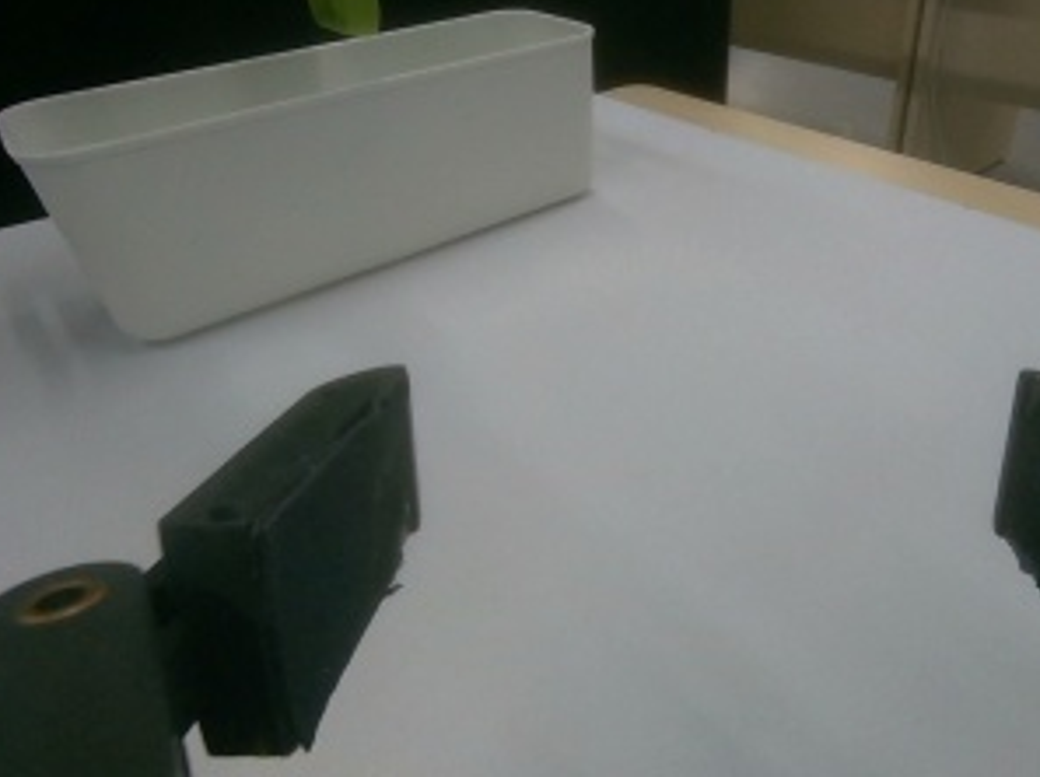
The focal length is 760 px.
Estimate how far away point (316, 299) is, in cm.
38.0
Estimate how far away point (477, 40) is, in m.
0.47
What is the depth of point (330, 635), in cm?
7.2
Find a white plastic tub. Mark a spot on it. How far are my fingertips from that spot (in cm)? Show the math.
Where the fingertips would meet: at (696, 400), depth ≈ 11.2 cm
White plastic tub: at (236, 180), depth ≈ 33.2 cm
Forward = object depth − fingertip depth = 33.2 − 11.2 = 22.0 cm
Right of the fingertips ≈ -18.4 cm
Down from the fingertips ≈ -8.4 cm
Straight-line distance = √(forward² + right² + down²) = √(22.0² + (-18.4)² + (-8.4)²) = 29.9 cm
